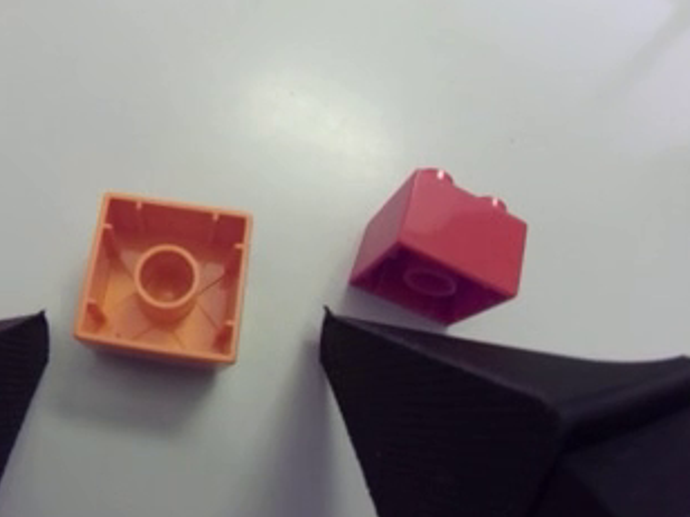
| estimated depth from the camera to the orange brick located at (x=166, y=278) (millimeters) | 102 |
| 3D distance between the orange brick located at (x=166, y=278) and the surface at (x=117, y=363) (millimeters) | 26 |
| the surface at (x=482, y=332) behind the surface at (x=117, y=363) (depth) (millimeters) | 33 |
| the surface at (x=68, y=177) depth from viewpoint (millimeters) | 116 |
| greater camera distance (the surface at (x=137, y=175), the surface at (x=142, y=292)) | surface at (x=137, y=175) |
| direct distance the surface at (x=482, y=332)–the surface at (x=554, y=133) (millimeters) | 84 |
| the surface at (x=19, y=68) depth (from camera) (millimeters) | 120 |
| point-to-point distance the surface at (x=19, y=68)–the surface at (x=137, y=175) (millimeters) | 54 |
